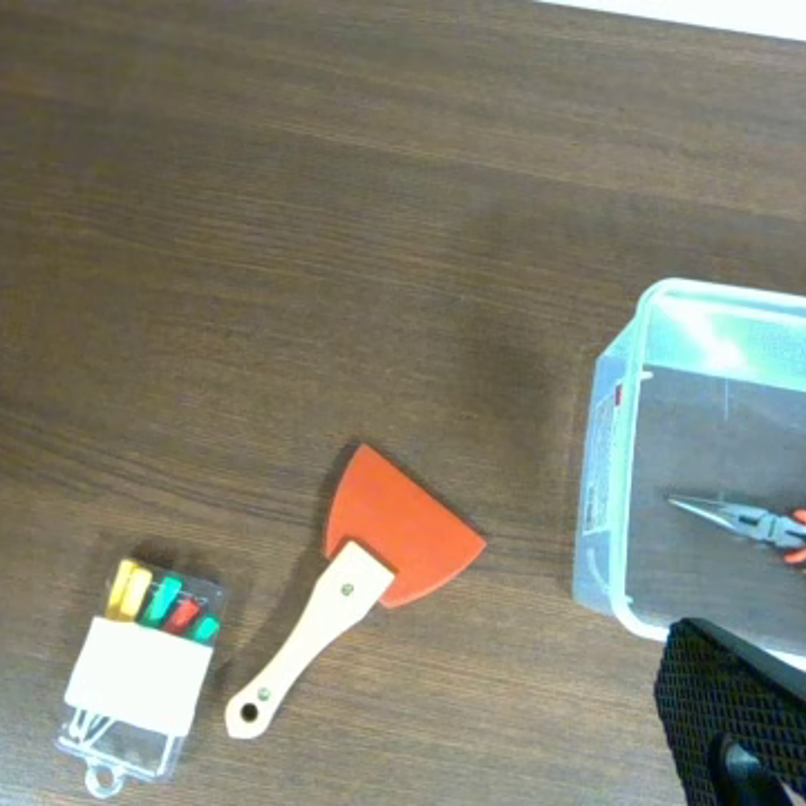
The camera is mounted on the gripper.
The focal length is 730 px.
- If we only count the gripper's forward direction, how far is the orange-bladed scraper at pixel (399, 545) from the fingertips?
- 28.7 centimeters
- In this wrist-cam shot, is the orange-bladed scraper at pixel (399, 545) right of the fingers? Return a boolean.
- true
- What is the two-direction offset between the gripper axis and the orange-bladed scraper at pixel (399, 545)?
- right: 4.8 centimeters, then down: 19.8 centimeters
